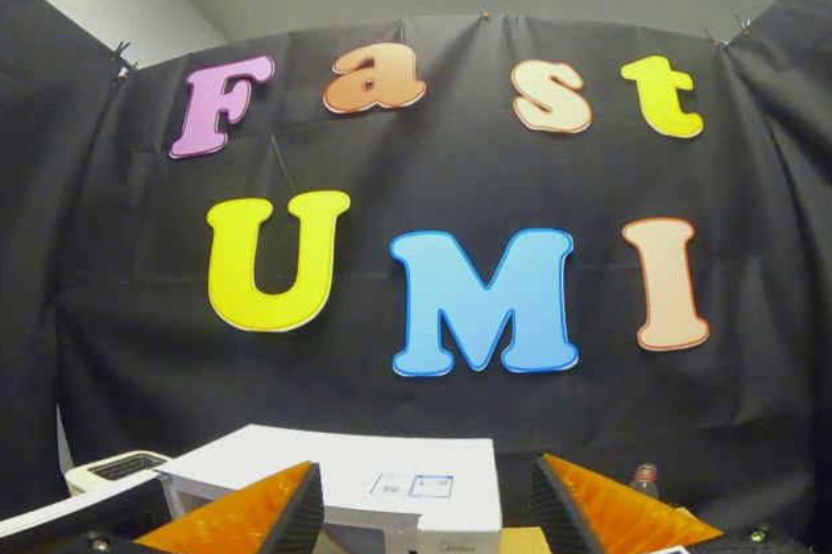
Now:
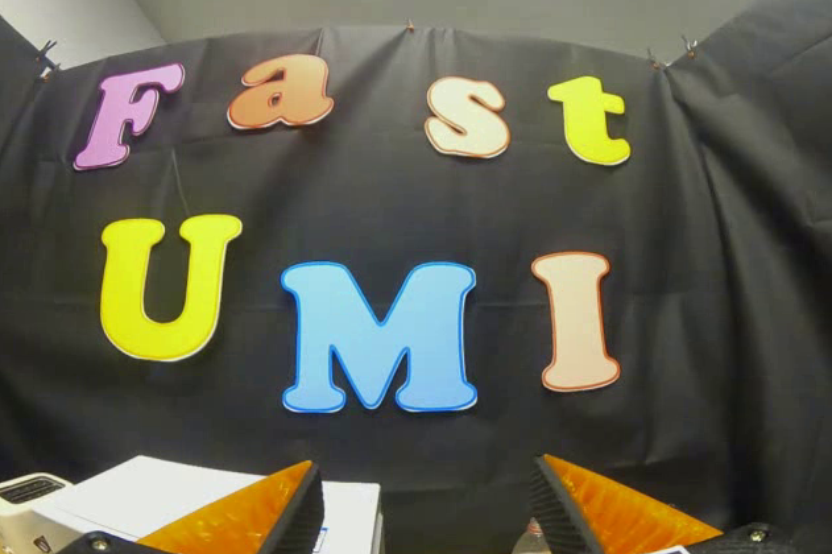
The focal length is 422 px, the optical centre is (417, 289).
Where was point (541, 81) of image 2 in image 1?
[613, 61]
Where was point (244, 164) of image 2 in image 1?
[345, 145]
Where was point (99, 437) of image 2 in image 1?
[206, 409]
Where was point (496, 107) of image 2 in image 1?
[576, 86]
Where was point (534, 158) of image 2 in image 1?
[616, 133]
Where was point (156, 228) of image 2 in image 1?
[263, 207]
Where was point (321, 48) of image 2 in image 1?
[403, 37]
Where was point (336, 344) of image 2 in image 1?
[445, 309]
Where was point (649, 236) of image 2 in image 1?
[728, 202]
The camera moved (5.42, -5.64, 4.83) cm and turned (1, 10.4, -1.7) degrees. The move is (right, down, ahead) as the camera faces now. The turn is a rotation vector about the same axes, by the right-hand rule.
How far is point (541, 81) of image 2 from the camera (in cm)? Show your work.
Same point in image 1: (613, 61)
Lens distortion: too large to triangulate
Estimated depth ≈ 86.1 cm
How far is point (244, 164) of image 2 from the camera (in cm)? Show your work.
Same point in image 1: (345, 145)
Lens distortion: too large to triangulate
Estimated depth ≈ 74.7 cm
